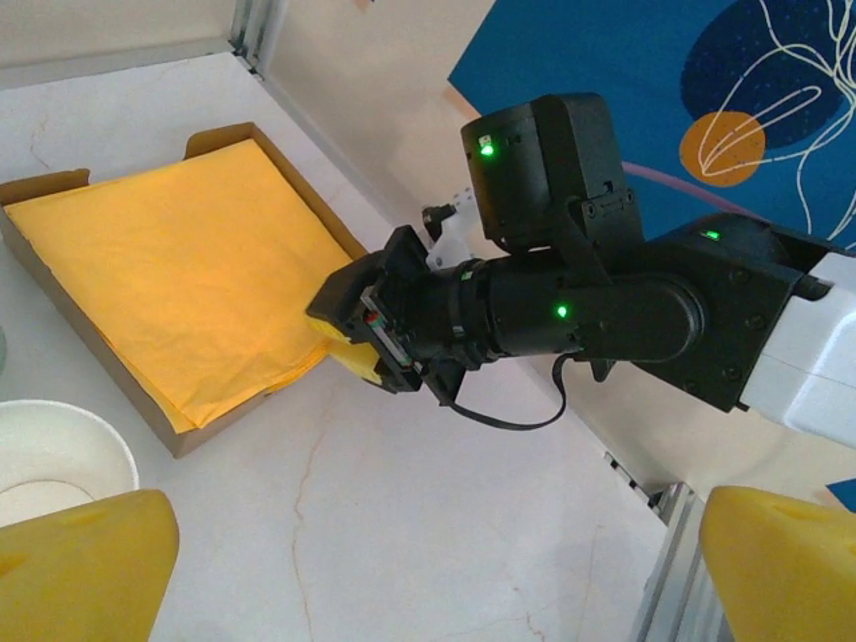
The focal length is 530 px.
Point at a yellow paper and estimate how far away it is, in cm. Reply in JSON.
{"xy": [162, 268], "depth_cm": 38.0}
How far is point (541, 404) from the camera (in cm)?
54.8
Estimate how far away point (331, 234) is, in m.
0.47
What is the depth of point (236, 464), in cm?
37.7
